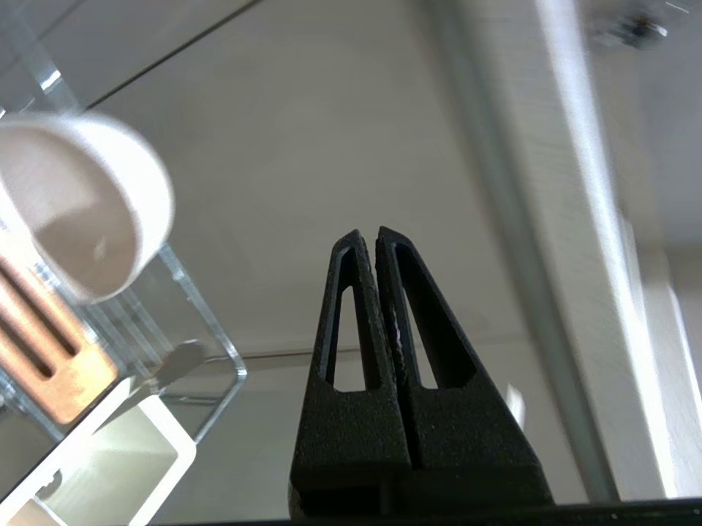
camera to point [304, 196] distance pls
[A] 199 millimetres [B] 405 millimetres [C] 98 millimetres
-> B
Please estimate how far point [163, 136] lies from point [240, 117].
[A] 44 millimetres [B] 88 millimetres
-> B
What distance is point [611, 370] from the camera at?
[A] 212 millimetres [B] 1085 millimetres [C] 365 millimetres [D] 629 millimetres
-> C
farther from camera: point [416, 146] or point [163, 136]?
[A] point [163, 136] [B] point [416, 146]
-> A
Which object has the greater depth, point [240, 117] or point [569, 196]?
[A] point [569, 196] [B] point [240, 117]
-> B
Depth estimate for point [266, 106], please.
[A] 370 millimetres [B] 551 millimetres
-> A
Estimate how far point [266, 106] lies from point [611, 370] in the physical scene.
[A] 334 millimetres [B] 642 millimetres
-> A
